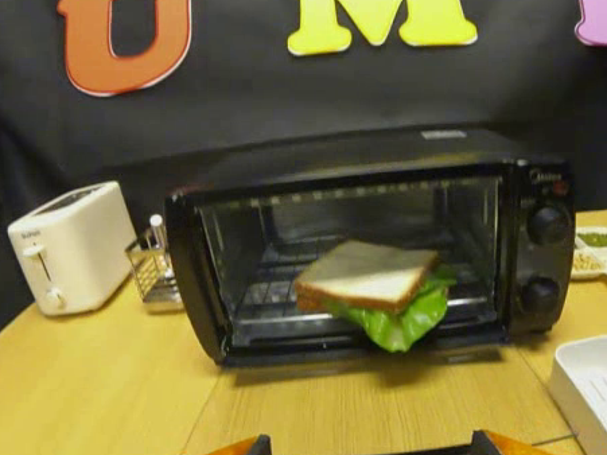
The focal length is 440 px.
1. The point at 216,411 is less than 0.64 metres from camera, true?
yes
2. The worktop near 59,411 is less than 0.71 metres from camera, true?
yes
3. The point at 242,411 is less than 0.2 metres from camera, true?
no
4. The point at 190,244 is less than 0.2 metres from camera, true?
no
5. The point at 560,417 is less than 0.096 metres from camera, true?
no
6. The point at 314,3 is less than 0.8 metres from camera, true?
yes
